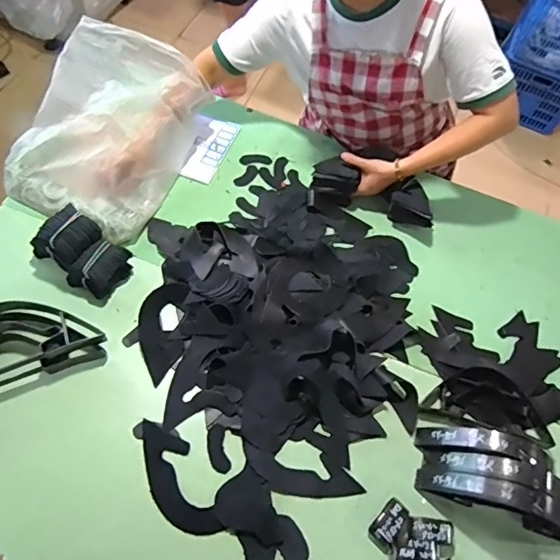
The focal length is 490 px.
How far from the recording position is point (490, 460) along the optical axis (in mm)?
758

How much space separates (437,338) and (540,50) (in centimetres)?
194.7

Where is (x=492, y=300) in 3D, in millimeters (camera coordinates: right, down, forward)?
(449, 43, 1027)

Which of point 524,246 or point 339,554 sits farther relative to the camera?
point 524,246

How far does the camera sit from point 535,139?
2545 millimetres

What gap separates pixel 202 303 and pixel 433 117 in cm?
70.3

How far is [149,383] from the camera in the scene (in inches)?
31.96

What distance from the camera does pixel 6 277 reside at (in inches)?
33.35

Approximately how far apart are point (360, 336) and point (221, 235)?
328 mm

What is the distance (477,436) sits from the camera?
2.578ft

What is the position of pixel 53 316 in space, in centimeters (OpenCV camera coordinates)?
(-37.1, 5.9, 79.6)

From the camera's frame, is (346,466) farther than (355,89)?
No

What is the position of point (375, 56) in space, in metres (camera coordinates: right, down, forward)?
(0.189, -0.441, 0.958)

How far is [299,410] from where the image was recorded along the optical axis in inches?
31.70

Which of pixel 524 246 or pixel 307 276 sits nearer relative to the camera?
pixel 307 276

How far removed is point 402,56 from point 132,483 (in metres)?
0.898

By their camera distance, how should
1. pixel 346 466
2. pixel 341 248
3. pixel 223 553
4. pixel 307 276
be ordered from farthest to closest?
pixel 341 248 > pixel 307 276 > pixel 346 466 > pixel 223 553

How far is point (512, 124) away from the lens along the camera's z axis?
0.955m

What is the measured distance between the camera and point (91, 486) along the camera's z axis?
0.742 meters

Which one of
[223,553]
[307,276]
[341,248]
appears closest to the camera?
[223,553]

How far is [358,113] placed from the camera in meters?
1.071

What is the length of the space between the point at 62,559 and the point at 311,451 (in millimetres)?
396

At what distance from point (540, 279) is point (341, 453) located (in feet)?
1.987
